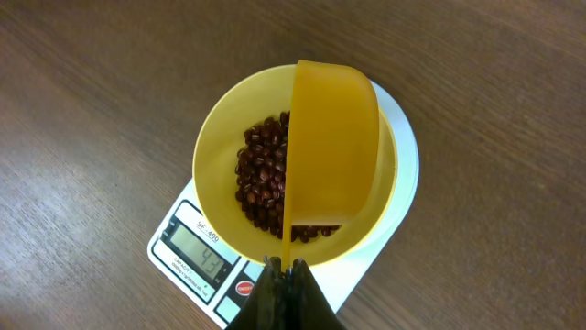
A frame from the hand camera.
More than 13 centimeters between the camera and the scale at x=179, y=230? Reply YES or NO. YES
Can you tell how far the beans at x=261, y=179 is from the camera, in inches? 8.1 inches
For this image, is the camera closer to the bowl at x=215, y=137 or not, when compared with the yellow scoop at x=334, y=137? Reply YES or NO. NO
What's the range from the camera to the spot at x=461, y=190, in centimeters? 23.2 centimeters
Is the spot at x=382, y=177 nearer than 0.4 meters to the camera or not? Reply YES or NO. YES
